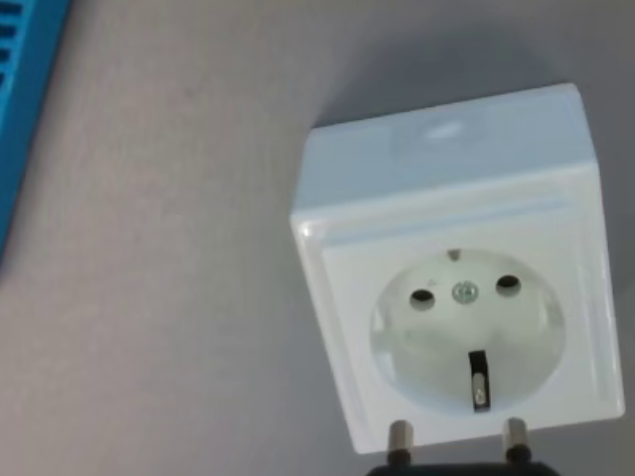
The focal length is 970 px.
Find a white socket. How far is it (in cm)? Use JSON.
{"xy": [448, 223], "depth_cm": 18.4}
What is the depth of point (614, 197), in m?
0.236
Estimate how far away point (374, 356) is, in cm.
19.9
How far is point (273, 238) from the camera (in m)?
0.240
